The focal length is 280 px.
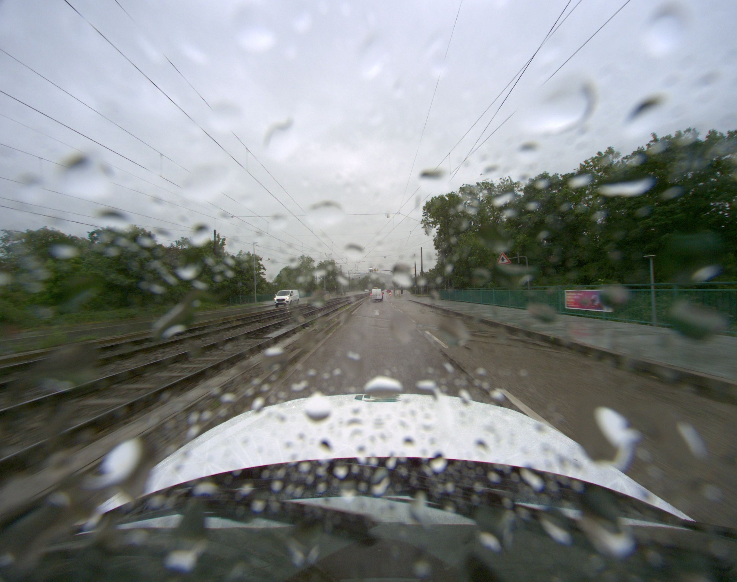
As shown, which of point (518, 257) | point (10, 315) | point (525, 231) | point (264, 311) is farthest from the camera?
point (525, 231)

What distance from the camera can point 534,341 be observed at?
25.6ft

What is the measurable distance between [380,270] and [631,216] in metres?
36.7

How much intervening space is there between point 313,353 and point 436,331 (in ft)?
16.4

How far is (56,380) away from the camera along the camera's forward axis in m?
5.24

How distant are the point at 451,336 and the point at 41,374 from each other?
9617mm

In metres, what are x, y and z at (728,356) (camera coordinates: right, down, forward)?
(6.43, 1.20, 5.00)

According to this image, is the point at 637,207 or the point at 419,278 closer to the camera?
the point at 637,207

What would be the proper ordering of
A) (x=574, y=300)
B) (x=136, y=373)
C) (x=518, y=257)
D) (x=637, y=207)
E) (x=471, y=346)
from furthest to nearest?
1. (x=518, y=257)
2. (x=637, y=207)
3. (x=574, y=300)
4. (x=471, y=346)
5. (x=136, y=373)

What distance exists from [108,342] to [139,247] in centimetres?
1382

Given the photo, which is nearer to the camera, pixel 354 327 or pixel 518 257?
pixel 354 327

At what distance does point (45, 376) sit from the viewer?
5328 mm

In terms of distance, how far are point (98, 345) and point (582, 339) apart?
46.3ft

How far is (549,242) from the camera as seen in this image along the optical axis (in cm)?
3688

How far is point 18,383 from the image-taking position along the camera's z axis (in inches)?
195

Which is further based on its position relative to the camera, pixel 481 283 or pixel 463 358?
pixel 481 283

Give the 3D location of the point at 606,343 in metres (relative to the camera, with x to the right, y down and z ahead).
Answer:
(5.47, 1.25, 6.49)

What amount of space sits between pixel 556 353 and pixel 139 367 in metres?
9.00

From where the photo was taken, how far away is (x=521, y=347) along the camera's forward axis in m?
7.03

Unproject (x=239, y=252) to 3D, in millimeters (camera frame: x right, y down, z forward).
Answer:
(-20825, -5610, 42804)

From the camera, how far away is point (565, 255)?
33567mm

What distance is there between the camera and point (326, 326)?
11.0 metres

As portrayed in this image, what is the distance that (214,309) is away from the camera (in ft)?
90.0
